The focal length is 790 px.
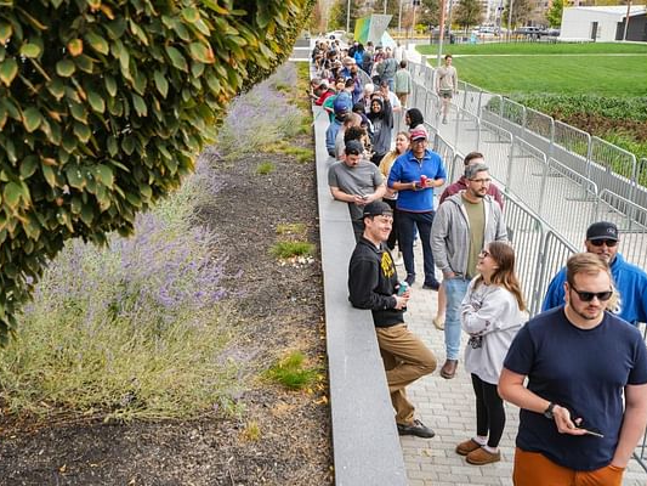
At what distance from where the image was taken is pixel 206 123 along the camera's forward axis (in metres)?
3.05

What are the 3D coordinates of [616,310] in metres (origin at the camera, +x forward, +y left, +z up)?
(4.85, -1.74, -0.40)

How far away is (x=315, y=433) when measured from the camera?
4.81 m

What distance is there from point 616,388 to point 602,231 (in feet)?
4.69

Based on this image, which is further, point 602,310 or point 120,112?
point 602,310

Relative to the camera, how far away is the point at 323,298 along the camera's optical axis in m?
6.88

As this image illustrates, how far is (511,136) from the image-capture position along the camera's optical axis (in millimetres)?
13038

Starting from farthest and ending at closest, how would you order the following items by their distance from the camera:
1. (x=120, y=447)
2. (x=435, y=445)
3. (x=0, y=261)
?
(x=435, y=445) → (x=120, y=447) → (x=0, y=261)

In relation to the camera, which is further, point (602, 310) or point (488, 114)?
point (488, 114)

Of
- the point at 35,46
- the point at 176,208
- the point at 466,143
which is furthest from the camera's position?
the point at 466,143

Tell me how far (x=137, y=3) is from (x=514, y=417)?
4.76m

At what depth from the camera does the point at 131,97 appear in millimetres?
2671

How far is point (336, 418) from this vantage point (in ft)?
15.6

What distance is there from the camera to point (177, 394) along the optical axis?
4.90 meters

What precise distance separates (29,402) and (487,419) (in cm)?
299

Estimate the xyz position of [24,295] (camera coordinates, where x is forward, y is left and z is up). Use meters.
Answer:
(3.23, 1.24, -0.22)

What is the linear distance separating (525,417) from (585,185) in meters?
7.41

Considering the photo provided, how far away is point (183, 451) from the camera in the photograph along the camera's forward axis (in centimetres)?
449

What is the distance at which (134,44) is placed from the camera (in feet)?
8.28

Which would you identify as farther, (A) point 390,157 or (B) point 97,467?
(A) point 390,157

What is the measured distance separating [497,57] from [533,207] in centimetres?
4295

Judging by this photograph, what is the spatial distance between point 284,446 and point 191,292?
1.64 meters

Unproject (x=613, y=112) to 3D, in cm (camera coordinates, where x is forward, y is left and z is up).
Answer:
(2050, -731, 330)
